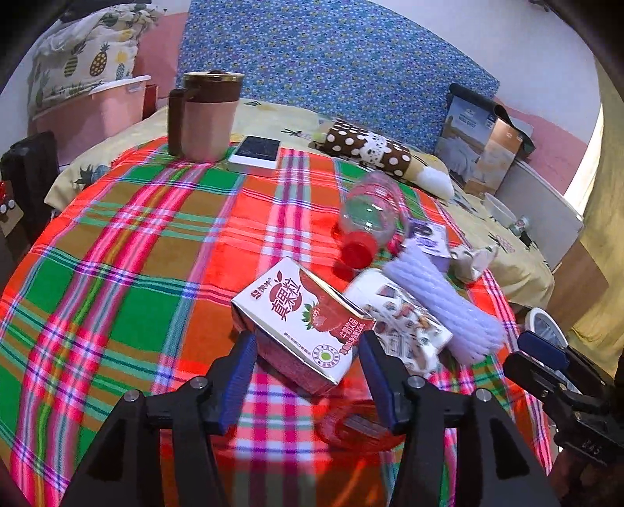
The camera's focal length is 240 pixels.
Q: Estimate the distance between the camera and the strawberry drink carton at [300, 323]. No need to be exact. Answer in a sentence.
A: That's 125 mm.
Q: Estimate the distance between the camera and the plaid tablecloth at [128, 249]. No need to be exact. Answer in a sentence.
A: That's 159 mm.
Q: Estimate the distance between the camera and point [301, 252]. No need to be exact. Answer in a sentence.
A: That's 213 mm.
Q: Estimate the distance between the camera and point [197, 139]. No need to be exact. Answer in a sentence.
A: That's 266 mm.
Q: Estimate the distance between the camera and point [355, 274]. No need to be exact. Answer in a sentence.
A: That's 217 mm.
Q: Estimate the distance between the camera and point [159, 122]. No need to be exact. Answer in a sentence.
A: That's 619 mm.
